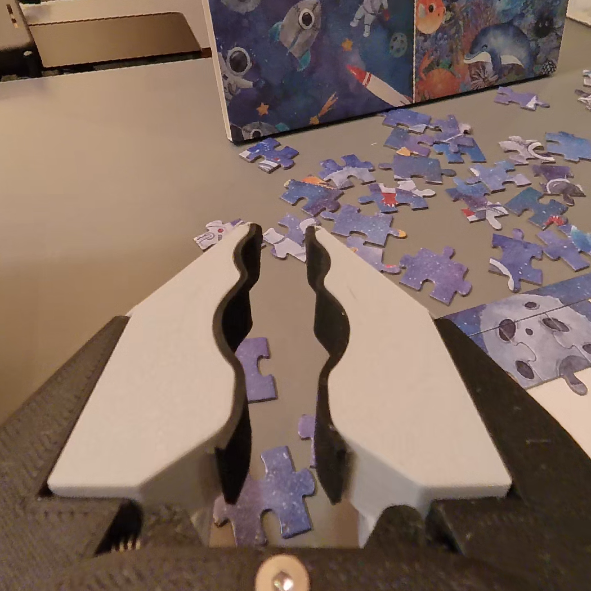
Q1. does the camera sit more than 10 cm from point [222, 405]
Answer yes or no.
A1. no

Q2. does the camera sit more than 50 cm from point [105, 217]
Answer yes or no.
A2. no

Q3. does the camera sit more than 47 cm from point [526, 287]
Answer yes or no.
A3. no

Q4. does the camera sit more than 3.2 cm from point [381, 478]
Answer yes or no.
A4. yes

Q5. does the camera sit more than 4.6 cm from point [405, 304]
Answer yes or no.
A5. yes

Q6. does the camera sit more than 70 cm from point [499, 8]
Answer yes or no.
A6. no

